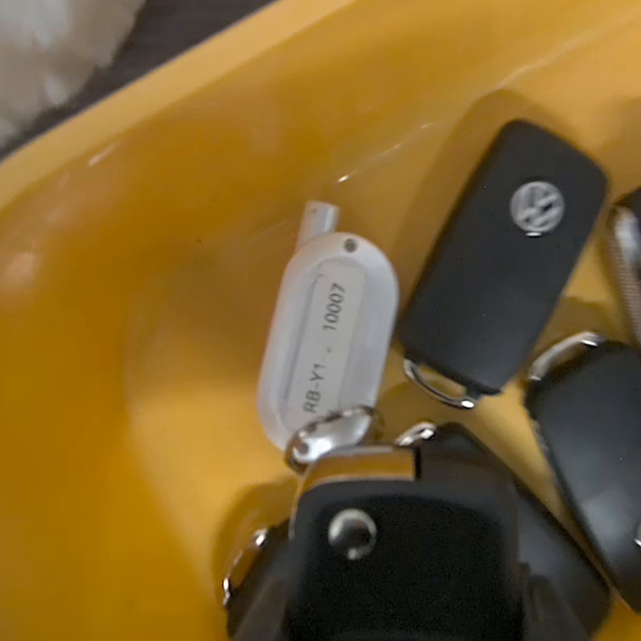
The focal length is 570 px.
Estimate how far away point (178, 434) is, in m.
0.15
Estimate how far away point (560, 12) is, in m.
0.14
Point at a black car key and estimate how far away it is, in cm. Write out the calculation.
Pixel: (515, 234)
Endpoints: (433, 395), (563, 141)
Size in pixels = √((563 - 433)² + (395 - 141)²) = 285 px
Physical size ≈ 6.9 cm
Depth = focal length × physical size / size in pixels = 570 × 6.9 / 285 = 13.8 cm
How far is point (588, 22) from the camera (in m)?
0.15
